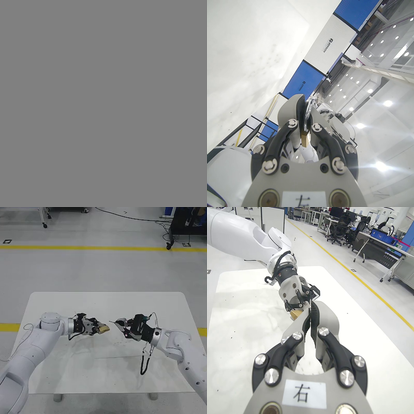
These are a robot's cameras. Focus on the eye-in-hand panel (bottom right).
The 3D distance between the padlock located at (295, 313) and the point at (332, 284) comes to 41 centimetres.
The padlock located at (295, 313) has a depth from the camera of 23 centimetres.
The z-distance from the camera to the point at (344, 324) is 41 centimetres.
